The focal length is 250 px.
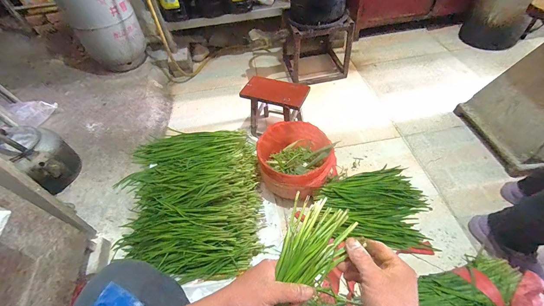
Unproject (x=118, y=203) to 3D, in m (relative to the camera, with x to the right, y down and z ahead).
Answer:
(-0.627, 0.207, 1.032)

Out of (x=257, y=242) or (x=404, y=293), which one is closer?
(x=404, y=293)

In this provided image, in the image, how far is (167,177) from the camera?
1057 mm

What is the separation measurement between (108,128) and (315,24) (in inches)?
45.03

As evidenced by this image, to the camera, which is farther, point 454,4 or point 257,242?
point 454,4

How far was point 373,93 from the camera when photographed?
1372 mm

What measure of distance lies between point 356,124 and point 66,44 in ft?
6.123

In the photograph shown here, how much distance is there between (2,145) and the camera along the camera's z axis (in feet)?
2.924

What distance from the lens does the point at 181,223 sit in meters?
0.876

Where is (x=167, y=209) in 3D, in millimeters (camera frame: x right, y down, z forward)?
(-386, 208, 934)

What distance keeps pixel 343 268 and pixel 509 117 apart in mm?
1072

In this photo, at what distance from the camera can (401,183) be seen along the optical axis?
1001mm

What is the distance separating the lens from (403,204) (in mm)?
951

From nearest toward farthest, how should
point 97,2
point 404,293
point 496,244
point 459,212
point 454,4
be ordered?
1. point 404,293
2. point 496,244
3. point 459,212
4. point 97,2
5. point 454,4

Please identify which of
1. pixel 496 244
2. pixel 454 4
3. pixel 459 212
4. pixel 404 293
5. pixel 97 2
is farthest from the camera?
pixel 454 4

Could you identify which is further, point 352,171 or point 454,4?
point 454,4

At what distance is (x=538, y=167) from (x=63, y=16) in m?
2.446

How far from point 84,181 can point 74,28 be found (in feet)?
3.238

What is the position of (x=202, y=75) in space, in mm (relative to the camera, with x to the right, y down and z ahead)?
(-458, -510, 1663)

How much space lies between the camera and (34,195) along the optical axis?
0.704 meters

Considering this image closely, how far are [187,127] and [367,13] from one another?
4.367 ft

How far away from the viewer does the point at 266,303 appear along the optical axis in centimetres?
34.3

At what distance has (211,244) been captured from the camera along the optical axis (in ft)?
2.768
